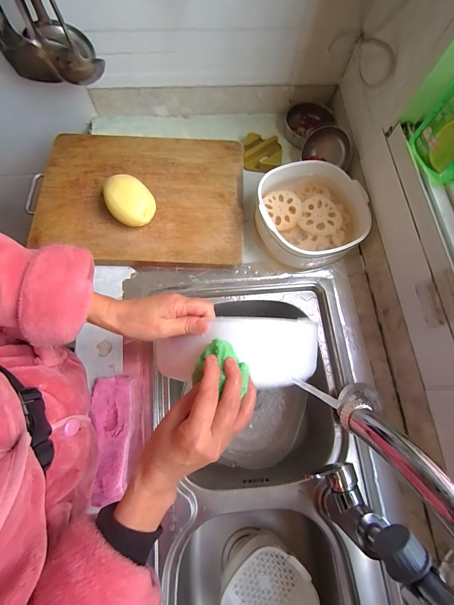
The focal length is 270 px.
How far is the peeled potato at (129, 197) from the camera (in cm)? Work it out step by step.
Edges: (104, 200), (155, 201)
Real span: about 9.8 cm
Apparent span = sqrt((155 - 104)^2 + (201 - 200)^2) = 51 px
Depth = focal length * real span / apparent span = 270 * 9.8 / 51 = 51.9 cm
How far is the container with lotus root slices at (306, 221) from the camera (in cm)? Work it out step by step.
Edges: (254, 216), (371, 216)
Real span: about 23.3 cm
Apparent span = 371 - 254 = 117 px
Depth = focal length * real span / apparent span = 270 * 23.3 / 117 = 53.8 cm
